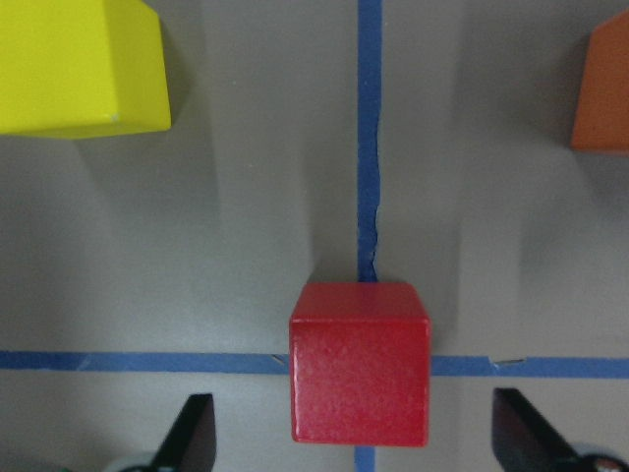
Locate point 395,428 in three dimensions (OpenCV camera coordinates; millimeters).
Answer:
(28, 69, 164)

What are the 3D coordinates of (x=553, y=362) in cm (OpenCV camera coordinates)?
(10.7, 5.7, 20.6)

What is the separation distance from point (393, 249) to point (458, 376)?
0.067m

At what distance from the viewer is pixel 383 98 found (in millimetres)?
194

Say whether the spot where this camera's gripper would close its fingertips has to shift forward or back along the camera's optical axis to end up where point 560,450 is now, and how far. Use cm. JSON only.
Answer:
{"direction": "back", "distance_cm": 5.0}

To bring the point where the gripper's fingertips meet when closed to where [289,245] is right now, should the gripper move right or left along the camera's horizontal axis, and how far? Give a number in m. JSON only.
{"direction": "left", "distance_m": 0.024}

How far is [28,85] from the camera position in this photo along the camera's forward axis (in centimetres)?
15.6

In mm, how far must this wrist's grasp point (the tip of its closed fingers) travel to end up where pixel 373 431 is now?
17

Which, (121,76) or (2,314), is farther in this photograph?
(2,314)

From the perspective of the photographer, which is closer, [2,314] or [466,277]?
[466,277]

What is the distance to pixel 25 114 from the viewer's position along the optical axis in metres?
0.158

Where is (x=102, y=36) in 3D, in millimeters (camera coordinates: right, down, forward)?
(-71, -66, 152)

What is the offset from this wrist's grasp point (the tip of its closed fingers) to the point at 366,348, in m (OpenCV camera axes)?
(0.006, -0.018, 0.001)

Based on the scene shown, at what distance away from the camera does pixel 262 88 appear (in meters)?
0.197

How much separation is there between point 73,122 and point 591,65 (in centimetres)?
19.5

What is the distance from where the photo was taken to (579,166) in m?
0.191

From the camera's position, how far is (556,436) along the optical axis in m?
0.113

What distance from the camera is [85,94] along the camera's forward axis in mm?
155

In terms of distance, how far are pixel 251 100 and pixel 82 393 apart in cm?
16.7

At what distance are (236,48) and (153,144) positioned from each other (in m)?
0.056

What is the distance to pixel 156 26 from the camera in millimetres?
189

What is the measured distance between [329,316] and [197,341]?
0.086m

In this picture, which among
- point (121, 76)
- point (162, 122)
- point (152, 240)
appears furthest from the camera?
point (152, 240)

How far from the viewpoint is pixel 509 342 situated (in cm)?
20.6

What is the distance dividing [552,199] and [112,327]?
0.210 meters

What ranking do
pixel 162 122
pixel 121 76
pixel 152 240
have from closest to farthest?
pixel 121 76 < pixel 162 122 < pixel 152 240

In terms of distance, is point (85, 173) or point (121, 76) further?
point (85, 173)
